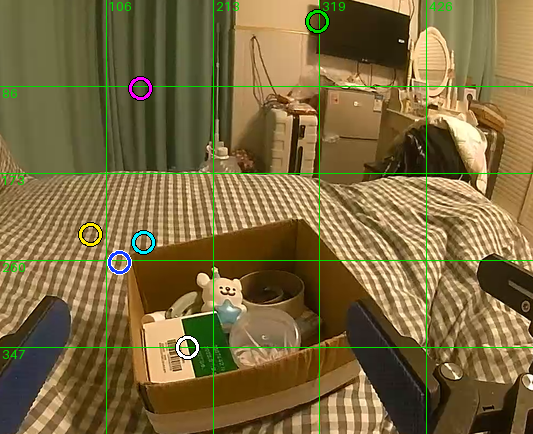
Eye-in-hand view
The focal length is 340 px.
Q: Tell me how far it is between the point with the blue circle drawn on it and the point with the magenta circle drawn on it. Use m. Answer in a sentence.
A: The estimated distance from the point with the magenta circle drawn on it to the point with the blue circle drawn on it is 1.975m.
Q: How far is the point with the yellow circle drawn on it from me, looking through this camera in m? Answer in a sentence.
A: In this image, the depth of the point with the yellow circle drawn on it is roughly 0.523m.
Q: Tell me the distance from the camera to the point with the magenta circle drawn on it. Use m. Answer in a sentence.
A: The depth of the point with the magenta circle drawn on it is 2.081m.
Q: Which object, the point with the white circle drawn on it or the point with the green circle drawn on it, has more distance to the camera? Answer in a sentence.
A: Between the point with the white circle drawn on it and the point with the green circle drawn on it, the object deeper in the scene is the point with the green circle drawn on it.
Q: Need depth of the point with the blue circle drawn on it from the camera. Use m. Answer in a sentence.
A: Seen from the camera, the point with the blue circle drawn on it lies at a depth of 0.475m.
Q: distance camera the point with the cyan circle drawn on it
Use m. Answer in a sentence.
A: Along the camera's viewing axis, the point with the cyan circle drawn on it is 0.521m out.
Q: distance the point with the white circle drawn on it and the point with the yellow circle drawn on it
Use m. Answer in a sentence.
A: The distance from the point with the white circle drawn on it to the point with the yellow circle drawn on it is 0.350m.
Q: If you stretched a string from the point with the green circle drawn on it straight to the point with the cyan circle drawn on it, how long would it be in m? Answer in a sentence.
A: The distance of the point with the green circle drawn on it from the point with the cyan circle drawn on it is about 2.150m.
